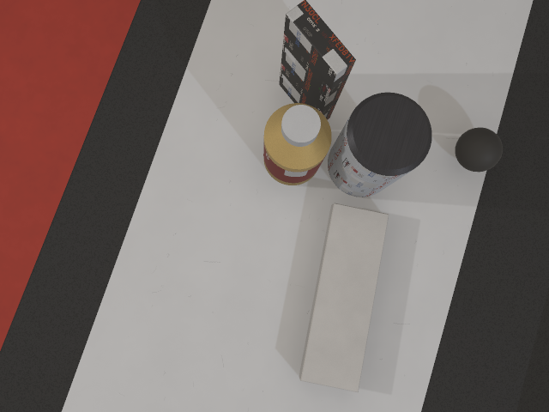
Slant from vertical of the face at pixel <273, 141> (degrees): 34
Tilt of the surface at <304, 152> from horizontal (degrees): 56
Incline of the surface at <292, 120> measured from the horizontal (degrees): 0
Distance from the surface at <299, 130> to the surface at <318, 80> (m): 0.050
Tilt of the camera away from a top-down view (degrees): 7
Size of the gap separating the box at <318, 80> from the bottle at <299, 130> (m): 0.009
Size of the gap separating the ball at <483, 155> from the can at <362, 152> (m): 0.058
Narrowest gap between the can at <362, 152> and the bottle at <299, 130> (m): 0.007
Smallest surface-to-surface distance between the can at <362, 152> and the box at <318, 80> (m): 0.023
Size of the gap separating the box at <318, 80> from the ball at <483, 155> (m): 0.125
